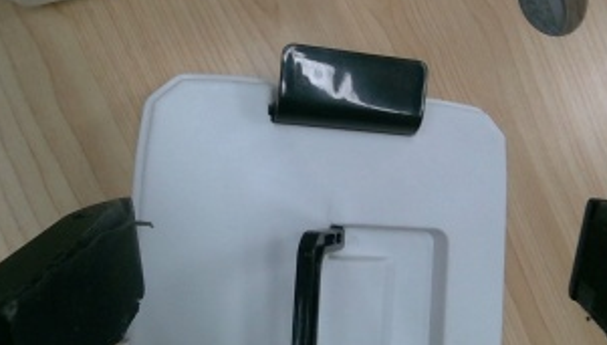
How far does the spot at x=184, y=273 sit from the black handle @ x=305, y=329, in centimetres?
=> 6.1
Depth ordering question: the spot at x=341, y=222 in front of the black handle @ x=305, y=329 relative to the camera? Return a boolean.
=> false
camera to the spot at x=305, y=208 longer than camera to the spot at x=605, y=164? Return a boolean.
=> false
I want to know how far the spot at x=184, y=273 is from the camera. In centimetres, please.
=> 18.4
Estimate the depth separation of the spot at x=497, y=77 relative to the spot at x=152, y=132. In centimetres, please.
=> 6.3
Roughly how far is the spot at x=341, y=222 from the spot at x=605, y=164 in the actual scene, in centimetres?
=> 18.1
